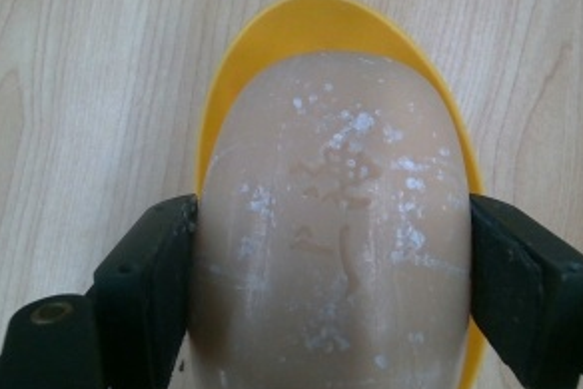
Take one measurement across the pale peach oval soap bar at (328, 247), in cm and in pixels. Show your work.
Actual size ≈ 5.2 cm
Endpoints: (196, 247), (468, 247)
Size in the image = 468 - 196 = 272 px
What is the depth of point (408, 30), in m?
0.178
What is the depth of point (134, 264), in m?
0.067
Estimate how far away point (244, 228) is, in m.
0.076
